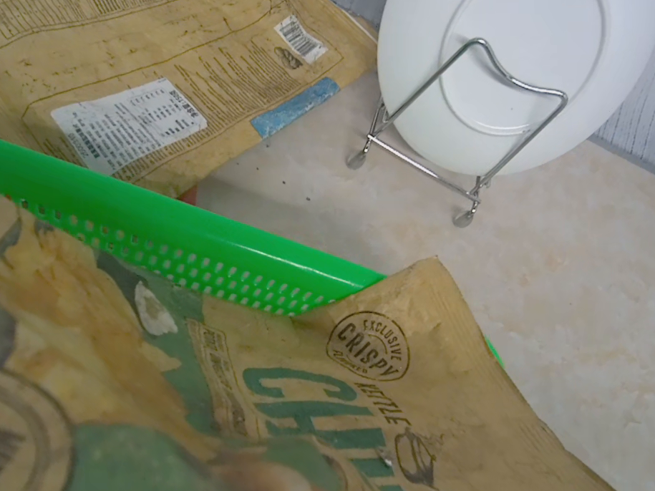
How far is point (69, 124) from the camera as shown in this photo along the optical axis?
0.291 metres

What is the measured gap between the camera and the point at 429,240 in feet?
1.387

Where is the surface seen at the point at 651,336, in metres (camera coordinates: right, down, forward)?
(0.332, 0.089, 0.508)

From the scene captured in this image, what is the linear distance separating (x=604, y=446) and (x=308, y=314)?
1.055ft

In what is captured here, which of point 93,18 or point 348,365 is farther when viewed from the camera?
point 93,18

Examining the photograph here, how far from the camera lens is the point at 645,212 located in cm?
58.9

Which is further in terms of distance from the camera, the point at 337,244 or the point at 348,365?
the point at 337,244

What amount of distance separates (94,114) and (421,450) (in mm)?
263

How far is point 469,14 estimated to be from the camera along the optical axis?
1.099 ft

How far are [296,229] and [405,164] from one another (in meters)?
0.132

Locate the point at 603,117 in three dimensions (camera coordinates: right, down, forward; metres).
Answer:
(0.211, -0.090, 0.385)

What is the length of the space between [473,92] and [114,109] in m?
0.252

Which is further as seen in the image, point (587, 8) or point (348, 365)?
point (587, 8)

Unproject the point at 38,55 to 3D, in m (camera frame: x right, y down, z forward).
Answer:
(-0.182, -0.111, 0.297)

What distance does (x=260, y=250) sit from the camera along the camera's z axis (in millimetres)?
247

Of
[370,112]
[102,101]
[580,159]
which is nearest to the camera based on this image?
[102,101]

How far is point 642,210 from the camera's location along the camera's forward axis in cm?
59.1

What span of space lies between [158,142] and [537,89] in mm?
263

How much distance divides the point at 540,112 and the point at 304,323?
0.239 meters

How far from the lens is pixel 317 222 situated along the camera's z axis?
379mm

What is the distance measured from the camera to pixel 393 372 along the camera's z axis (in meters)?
0.255

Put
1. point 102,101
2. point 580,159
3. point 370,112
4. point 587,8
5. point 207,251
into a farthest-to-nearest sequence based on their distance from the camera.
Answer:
point 580,159 → point 370,112 → point 587,8 → point 102,101 → point 207,251

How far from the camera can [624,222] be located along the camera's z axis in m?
0.564
